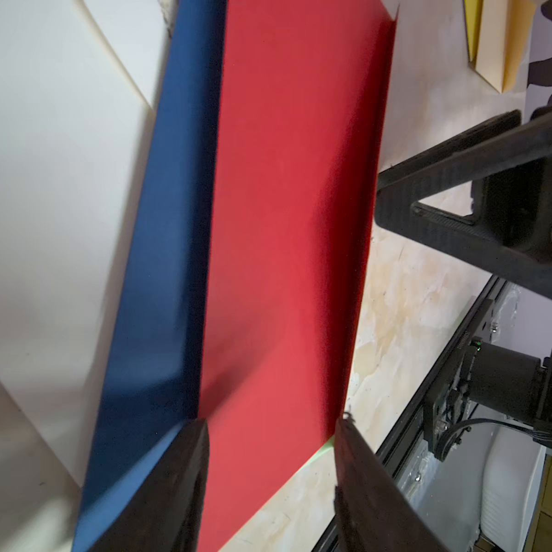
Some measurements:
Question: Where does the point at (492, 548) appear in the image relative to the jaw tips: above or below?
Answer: below

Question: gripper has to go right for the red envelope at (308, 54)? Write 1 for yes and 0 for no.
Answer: 1

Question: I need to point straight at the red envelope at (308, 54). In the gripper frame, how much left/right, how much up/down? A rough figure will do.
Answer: right by 2 centimeters, then up by 10 centimeters

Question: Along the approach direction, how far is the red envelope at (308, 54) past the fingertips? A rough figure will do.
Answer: 8 centimeters

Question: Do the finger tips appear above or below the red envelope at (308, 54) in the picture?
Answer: below

